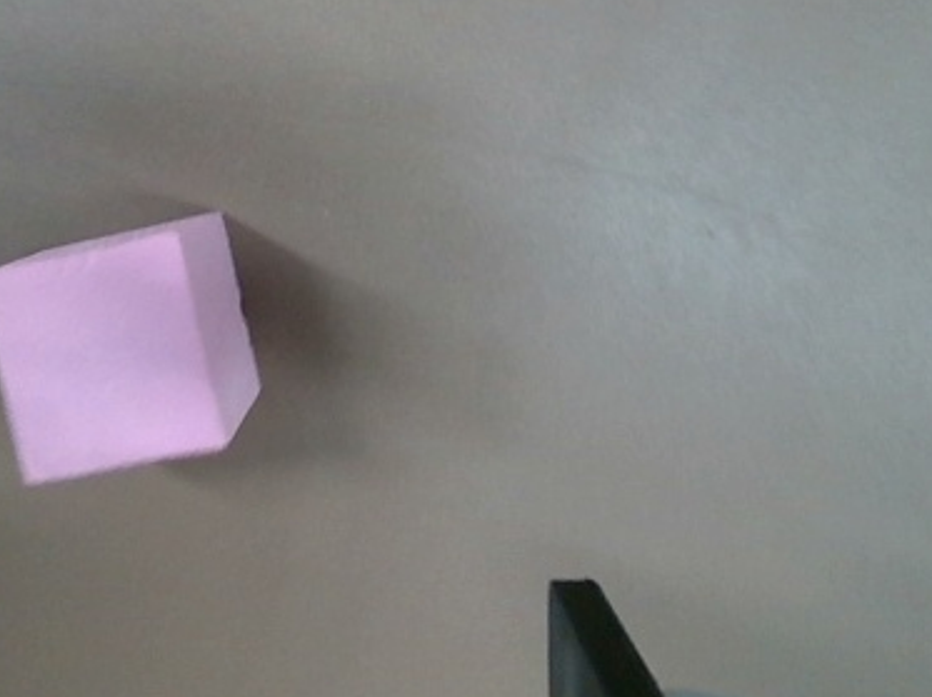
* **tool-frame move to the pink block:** Left by 4.6 centimeters, then up by 1.9 centimeters, then forward by 10.4 centimeters
